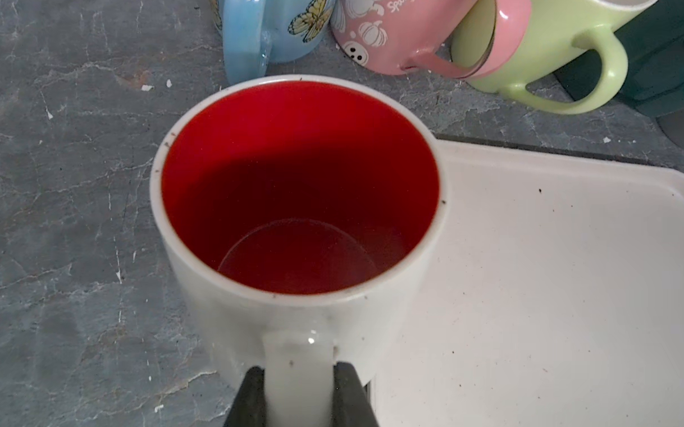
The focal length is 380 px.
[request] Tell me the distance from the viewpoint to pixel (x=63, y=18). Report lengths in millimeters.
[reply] Looks like 224 millimeters.
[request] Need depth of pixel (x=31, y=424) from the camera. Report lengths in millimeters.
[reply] Roughly 180 millimeters from the viewpoint.
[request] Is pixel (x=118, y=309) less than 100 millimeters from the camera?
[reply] no
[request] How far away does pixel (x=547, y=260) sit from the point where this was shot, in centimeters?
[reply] Its depth is about 27.5 centimeters.
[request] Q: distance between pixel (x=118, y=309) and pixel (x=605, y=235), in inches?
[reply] About 12.7 inches apart.
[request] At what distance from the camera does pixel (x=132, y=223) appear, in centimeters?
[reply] 21.1 centimeters, roughly.
